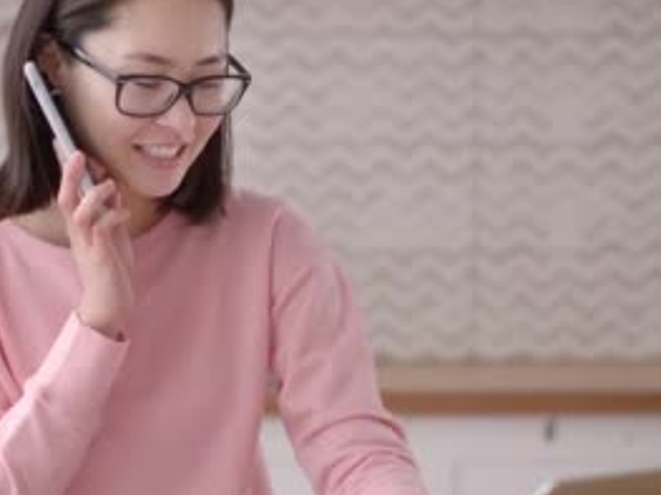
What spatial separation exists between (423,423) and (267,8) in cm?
98

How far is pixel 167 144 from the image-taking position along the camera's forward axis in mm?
1642

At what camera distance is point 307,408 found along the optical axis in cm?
173

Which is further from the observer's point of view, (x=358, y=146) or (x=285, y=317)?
(x=358, y=146)

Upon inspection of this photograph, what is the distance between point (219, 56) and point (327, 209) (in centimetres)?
190

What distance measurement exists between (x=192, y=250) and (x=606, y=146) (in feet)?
6.36

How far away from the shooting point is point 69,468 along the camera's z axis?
5.23 ft

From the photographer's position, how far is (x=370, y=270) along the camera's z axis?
3.57m

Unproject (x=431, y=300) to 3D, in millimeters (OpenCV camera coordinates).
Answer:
(203, 107, 3586)

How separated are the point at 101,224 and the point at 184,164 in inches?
4.4

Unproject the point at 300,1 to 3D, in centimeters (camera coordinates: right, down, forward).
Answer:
(-6, -49, 354)

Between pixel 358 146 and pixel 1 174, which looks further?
pixel 358 146

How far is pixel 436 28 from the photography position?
11.7 feet

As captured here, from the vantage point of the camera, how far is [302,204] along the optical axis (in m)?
3.55

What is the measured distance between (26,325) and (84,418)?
21cm

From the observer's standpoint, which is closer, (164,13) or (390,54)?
(164,13)

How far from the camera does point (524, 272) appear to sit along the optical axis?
3.60 m

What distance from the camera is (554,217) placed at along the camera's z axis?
11.8 feet

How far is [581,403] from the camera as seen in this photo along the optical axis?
2995 mm

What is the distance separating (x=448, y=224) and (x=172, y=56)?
2.00m

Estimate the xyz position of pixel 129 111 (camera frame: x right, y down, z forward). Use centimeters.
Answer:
(-19, -13, 162)
